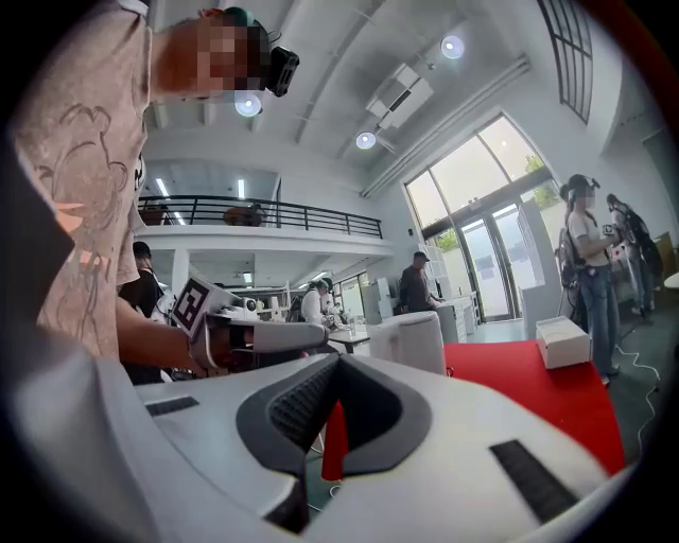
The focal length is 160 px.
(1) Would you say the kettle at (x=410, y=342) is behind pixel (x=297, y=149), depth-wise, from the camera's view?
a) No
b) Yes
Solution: a
